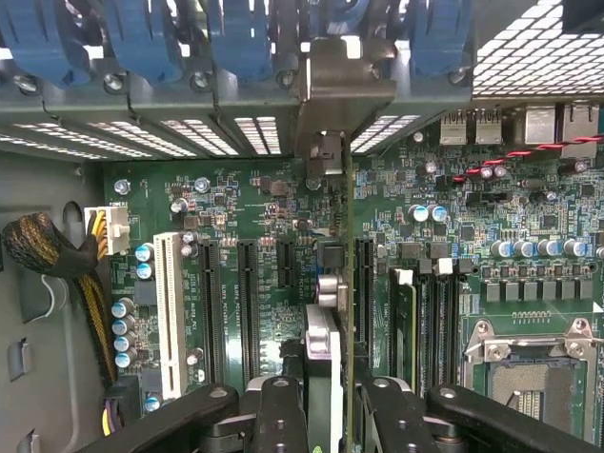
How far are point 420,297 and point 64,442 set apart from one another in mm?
187

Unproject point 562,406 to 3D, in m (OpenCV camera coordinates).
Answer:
(0.149, 0.103, 0.210)

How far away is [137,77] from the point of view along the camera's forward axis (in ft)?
0.29

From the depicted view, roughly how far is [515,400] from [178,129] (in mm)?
224

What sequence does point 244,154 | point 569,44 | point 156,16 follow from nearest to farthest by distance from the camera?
point 156,16 → point 569,44 → point 244,154

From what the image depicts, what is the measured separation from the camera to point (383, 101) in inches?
3.61

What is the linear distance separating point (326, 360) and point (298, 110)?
7.7 cm

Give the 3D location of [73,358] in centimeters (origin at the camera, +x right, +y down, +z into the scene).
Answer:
(-11.0, 6.4, 17.7)

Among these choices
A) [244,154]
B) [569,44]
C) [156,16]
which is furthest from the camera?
[244,154]

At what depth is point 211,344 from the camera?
0.661ft

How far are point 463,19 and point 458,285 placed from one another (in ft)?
0.51

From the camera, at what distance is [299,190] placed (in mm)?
200

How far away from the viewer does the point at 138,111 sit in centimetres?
9.3

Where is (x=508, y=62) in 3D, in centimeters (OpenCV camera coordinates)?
(6.8, -5.4, 12.4)

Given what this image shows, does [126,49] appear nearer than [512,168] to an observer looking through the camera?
Yes

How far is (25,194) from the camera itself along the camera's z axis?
0.15m

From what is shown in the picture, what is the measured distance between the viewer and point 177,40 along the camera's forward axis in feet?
0.27

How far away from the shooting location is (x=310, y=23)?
8.3 centimetres

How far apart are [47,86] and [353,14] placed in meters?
0.07

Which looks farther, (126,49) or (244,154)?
(244,154)

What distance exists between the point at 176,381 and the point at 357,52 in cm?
17.7

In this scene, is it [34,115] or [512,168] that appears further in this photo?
[512,168]

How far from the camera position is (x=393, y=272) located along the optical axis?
19.7 cm
